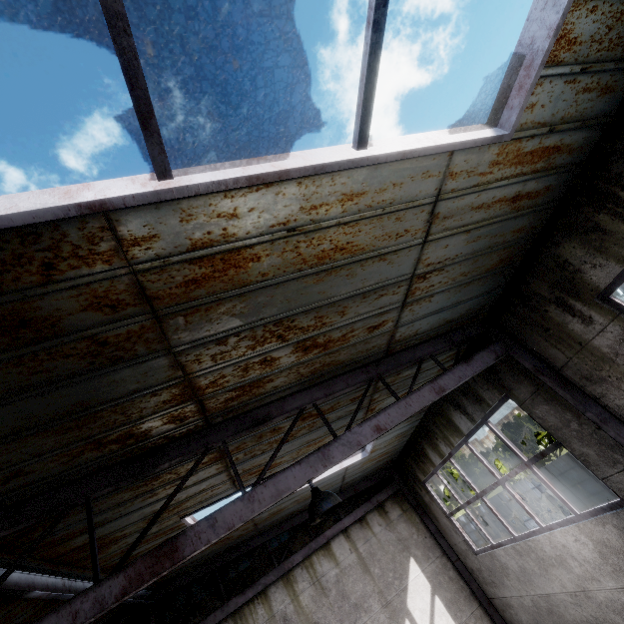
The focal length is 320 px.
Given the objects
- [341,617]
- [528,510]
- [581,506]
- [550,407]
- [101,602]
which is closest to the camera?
[101,602]

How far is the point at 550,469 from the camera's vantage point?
2578 cm

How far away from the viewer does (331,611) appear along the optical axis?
8815 mm

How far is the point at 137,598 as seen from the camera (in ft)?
26.0

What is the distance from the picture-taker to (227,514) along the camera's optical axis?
11.5 ft

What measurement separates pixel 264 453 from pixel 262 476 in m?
1.88

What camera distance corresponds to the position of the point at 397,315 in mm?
4294

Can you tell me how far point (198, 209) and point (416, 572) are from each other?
11710 mm

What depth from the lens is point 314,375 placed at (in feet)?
14.6

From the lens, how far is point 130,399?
3149 mm

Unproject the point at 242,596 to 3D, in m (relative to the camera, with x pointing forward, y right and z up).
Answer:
(8.84, -1.92, -7.81)

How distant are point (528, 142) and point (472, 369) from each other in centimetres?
311

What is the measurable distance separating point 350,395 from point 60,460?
12.9ft

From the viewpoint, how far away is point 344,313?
3.73 metres

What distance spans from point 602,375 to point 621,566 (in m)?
3.43

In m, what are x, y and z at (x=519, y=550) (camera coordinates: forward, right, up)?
(7.14, 4.59, -5.26)

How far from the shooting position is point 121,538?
5422mm

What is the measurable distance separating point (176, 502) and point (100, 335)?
422cm

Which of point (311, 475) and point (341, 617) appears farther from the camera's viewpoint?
point (341, 617)

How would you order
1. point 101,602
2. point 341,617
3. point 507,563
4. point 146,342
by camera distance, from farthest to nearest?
point 341,617 → point 507,563 → point 101,602 → point 146,342

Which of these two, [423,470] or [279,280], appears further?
[423,470]

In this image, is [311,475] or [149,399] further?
[311,475]

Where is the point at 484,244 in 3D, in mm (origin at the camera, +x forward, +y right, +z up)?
(4001, 2160, 854)
